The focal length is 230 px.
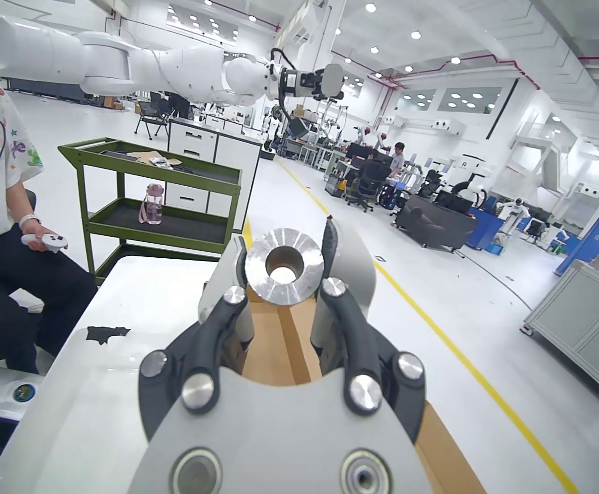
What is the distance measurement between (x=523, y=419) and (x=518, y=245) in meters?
5.685

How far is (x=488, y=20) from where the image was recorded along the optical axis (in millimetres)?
2913

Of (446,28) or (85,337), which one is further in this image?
(446,28)

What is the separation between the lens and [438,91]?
567.0cm

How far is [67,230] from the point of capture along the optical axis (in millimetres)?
1531

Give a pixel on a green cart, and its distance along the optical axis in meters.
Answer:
(154, 187), 1.123 meters

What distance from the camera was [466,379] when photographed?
1315 mm

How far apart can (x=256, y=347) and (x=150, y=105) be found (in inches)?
206.44

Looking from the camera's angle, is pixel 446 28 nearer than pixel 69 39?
No

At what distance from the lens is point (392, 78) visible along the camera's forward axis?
6072 mm

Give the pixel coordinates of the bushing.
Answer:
(284, 290)

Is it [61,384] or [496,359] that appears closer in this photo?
[61,384]

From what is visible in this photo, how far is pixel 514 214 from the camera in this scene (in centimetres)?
426.2

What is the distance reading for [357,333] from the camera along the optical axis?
73mm

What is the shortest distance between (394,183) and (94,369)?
5.075 meters

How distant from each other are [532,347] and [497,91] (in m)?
5.786

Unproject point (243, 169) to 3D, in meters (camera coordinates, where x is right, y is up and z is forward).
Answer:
(-0.407, 0.551, 1.793)

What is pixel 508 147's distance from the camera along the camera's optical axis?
443.2 centimetres

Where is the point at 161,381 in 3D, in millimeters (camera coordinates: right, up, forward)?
(-39, -43, 64)
